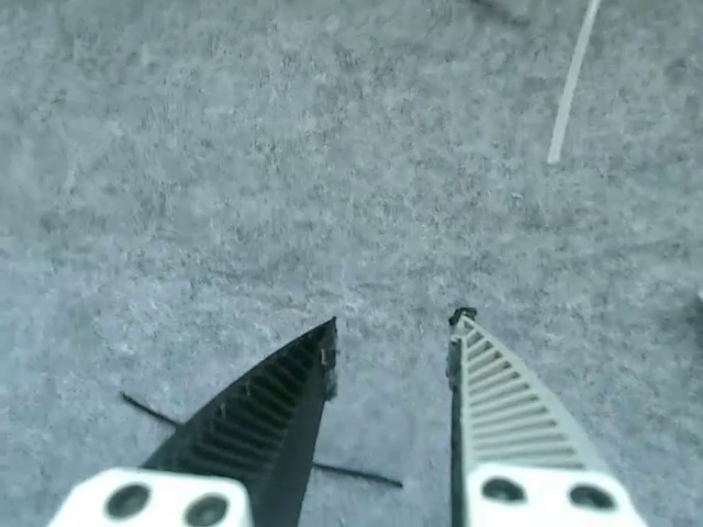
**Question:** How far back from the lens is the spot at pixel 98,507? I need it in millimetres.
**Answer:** approximately 70 mm

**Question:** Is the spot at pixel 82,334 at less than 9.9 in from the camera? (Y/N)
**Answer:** Y

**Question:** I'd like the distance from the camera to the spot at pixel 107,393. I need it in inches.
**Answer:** approximately 7.6 in

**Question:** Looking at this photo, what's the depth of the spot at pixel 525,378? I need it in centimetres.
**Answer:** approximately 10.2 cm

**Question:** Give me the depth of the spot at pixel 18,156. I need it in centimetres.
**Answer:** approximately 20.0 cm

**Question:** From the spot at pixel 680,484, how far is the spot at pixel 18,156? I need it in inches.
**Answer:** approximately 10.6 in

